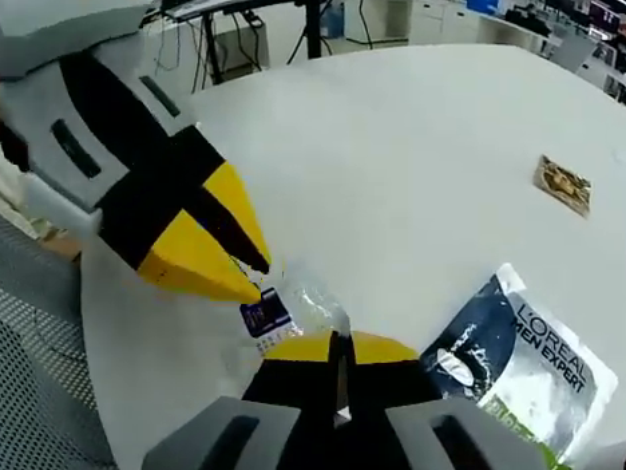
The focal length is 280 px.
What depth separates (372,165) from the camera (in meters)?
0.21

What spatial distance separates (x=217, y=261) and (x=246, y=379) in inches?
2.44

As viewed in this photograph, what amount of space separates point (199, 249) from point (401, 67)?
41.5 centimetres

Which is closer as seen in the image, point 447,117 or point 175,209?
point 175,209

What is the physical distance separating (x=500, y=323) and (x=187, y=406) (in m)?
0.16

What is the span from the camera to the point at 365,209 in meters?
0.18

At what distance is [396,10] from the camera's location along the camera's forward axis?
261.2 centimetres

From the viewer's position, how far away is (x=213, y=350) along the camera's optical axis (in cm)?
12.9

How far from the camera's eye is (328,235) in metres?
0.17

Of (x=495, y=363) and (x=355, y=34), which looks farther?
(x=355, y=34)

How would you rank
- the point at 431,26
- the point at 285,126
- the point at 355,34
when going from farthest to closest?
the point at 355,34 → the point at 431,26 → the point at 285,126

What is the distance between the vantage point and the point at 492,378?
0.10m

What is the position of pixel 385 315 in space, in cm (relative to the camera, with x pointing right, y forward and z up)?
(3.5, 13.4, -4.1)

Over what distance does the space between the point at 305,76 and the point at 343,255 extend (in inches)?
11.55

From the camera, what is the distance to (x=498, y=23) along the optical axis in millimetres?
1532

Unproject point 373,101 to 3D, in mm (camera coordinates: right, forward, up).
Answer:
(66, 284, 148)

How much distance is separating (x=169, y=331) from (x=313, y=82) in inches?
12.90

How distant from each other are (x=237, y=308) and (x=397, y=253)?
0.308ft

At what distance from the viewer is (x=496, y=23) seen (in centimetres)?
153.4

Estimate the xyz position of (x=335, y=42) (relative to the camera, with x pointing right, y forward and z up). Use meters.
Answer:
(0.229, 3.021, 2.458)

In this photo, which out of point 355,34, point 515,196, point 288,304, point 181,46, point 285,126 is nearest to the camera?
point 288,304

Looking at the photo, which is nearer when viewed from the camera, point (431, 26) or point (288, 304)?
point (288, 304)

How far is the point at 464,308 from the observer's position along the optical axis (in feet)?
0.41
